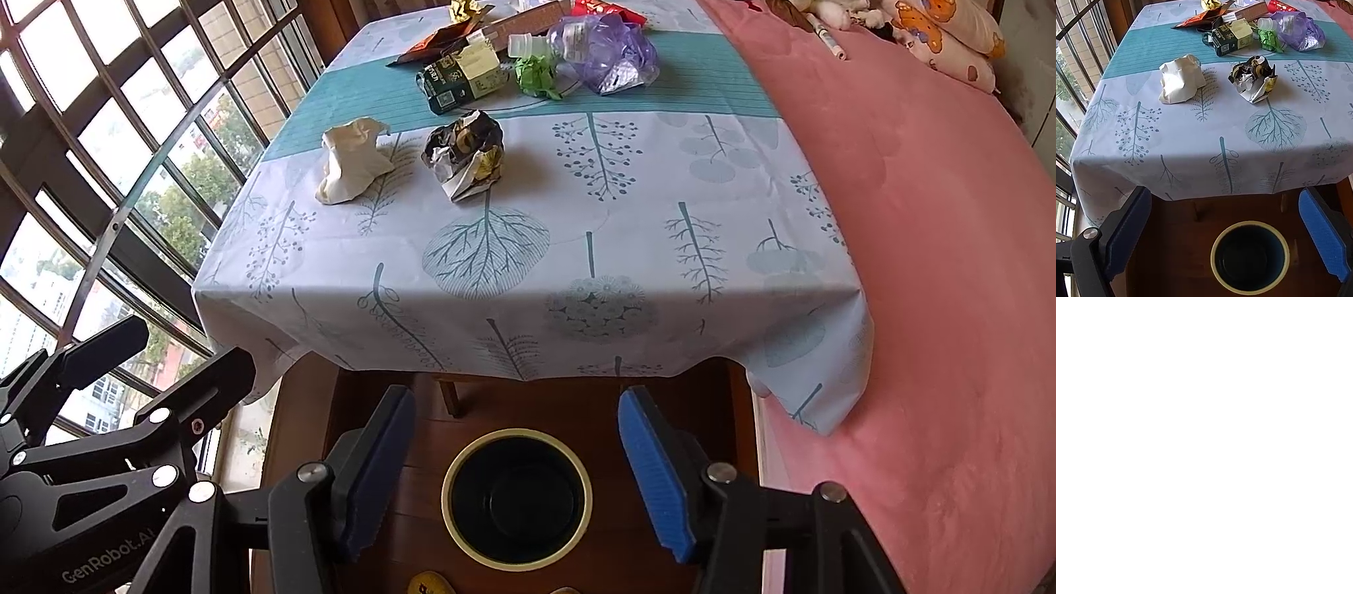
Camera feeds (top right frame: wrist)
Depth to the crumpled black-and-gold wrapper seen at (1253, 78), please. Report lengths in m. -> That's 0.333m.
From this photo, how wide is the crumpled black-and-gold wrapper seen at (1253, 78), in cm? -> It's about 7.3cm across.
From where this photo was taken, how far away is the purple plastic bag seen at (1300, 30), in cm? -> It's about 42.8cm away.
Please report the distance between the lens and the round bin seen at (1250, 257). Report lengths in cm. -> That's 75.9cm.
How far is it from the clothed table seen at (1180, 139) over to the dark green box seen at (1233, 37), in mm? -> It comes to 250mm.
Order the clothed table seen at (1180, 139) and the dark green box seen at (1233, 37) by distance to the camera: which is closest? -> The clothed table is nearer.
